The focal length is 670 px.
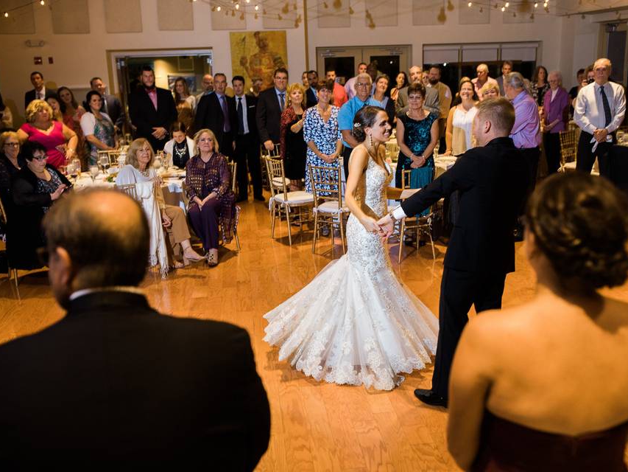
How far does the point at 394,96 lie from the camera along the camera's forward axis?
995 centimetres

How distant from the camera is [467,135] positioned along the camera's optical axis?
742 centimetres

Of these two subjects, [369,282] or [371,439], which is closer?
[371,439]

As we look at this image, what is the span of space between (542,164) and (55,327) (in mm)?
9575

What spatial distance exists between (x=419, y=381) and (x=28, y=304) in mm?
3502

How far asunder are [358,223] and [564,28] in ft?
35.8

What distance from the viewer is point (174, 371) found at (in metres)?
1.29

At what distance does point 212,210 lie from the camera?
6.58 m

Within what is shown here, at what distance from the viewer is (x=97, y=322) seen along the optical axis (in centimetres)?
128

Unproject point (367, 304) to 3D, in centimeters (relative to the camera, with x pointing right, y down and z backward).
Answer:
(33, 42, -404)

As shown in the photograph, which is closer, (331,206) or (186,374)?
(186,374)

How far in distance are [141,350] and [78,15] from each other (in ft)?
40.7

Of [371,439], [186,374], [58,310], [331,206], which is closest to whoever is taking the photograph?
[186,374]

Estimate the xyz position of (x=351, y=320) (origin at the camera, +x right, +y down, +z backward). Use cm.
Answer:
(23, 51, -401)

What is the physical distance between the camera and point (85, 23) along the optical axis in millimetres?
12274

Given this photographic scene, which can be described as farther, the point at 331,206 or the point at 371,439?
the point at 331,206

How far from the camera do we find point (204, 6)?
40.9 feet

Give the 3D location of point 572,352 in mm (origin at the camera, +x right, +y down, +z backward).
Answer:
(562, 252, -1438)

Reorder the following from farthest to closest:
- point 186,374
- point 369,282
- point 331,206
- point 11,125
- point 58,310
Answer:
1. point 11,125
2. point 331,206
3. point 58,310
4. point 369,282
5. point 186,374

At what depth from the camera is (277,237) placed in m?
7.46

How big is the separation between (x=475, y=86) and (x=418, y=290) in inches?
217

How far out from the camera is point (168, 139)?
29.6 ft

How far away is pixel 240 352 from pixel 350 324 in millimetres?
2645
